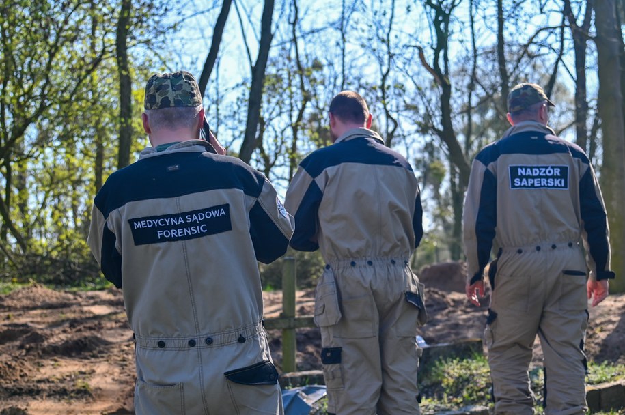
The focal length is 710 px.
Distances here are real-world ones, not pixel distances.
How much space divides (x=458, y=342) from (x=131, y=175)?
512cm

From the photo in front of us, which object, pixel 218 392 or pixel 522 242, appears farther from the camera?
pixel 522 242

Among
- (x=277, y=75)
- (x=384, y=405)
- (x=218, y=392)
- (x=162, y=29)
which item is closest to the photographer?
(x=218, y=392)

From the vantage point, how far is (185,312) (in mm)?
2777

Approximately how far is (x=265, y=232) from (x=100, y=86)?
10.9m

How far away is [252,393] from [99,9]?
9.65m

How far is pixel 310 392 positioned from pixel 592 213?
2.45 meters

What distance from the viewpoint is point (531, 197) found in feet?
15.7

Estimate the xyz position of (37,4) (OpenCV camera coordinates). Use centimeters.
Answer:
(-397, -294, 1026)

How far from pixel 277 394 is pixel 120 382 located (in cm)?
436

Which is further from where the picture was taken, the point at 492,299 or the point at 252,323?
the point at 492,299

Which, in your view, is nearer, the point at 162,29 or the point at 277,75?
the point at 162,29

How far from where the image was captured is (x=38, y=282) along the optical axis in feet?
45.7

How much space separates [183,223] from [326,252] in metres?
1.77

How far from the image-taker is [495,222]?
489 centimetres

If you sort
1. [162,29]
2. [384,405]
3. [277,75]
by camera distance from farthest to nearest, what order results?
[277,75] > [162,29] > [384,405]

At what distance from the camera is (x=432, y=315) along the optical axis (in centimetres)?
946

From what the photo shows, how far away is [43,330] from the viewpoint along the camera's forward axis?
837 centimetres

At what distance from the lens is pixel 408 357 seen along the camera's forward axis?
436 centimetres

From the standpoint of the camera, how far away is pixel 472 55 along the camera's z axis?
40.6 feet

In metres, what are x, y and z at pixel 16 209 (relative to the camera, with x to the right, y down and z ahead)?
(-7.50, 0.04, 17.95)

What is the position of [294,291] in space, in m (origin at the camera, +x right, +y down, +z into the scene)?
(-0.17, 0.79, 6.73)

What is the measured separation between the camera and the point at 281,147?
606 inches
